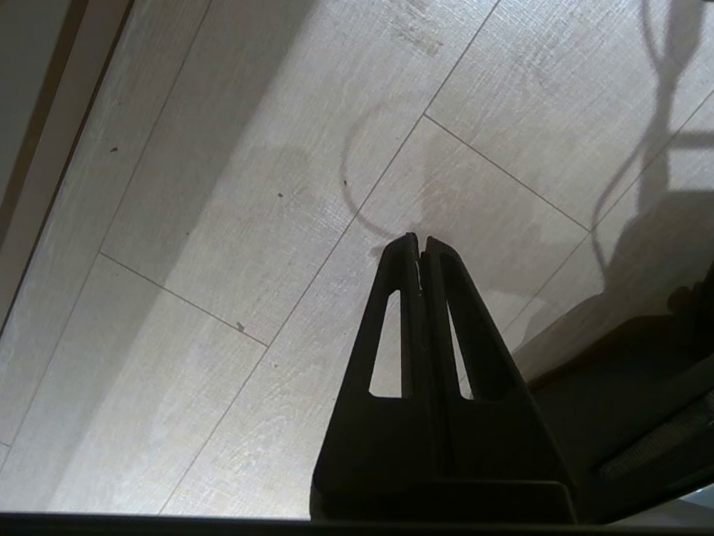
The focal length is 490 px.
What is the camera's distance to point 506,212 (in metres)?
0.454

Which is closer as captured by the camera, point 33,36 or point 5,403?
point 33,36

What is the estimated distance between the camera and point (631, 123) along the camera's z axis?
1.362 ft

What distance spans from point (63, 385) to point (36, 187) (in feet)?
0.817

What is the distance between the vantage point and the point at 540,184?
44.1 cm

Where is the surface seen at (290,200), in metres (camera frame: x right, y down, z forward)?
(-0.062, -0.064, 0.462)

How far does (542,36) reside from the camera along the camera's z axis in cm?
39.4

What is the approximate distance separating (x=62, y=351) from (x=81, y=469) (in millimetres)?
172

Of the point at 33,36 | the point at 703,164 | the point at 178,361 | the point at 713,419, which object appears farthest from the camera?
the point at 178,361

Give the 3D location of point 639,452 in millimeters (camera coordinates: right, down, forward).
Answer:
(182, 119, 300)

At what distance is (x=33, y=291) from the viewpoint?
20.37 inches

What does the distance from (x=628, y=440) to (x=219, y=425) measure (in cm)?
43.5

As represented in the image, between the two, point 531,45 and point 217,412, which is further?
point 217,412

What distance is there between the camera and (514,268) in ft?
1.557

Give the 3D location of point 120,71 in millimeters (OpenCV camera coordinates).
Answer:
(-203, -169, 426)

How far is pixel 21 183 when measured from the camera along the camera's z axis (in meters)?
0.415

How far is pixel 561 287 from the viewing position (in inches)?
18.85

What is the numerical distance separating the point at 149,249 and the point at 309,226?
16.4 centimetres

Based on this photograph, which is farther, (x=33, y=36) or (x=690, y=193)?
(x=690, y=193)

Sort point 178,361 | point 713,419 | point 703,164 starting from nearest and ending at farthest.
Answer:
point 713,419 < point 703,164 < point 178,361

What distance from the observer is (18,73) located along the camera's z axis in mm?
359

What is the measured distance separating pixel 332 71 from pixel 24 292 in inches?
15.48

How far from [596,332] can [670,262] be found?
99mm
